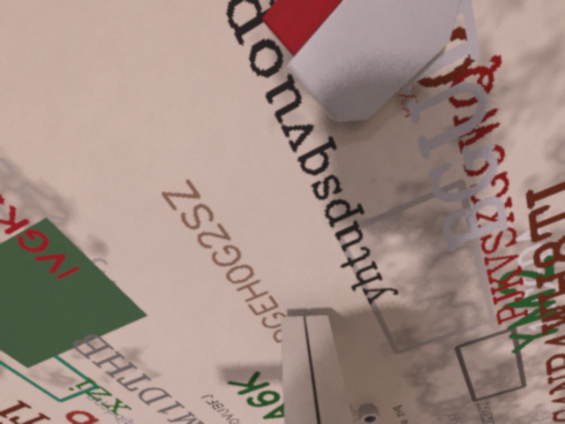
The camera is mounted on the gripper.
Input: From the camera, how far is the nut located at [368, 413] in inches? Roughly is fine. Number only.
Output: 6
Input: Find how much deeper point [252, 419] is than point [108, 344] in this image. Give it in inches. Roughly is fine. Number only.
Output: 1
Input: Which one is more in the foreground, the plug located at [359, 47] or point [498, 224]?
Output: plug located at [359, 47]
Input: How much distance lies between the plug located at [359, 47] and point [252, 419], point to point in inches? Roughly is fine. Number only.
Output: 7
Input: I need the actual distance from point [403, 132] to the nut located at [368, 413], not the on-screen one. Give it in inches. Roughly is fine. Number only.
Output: 6
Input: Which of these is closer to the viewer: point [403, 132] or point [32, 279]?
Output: point [403, 132]
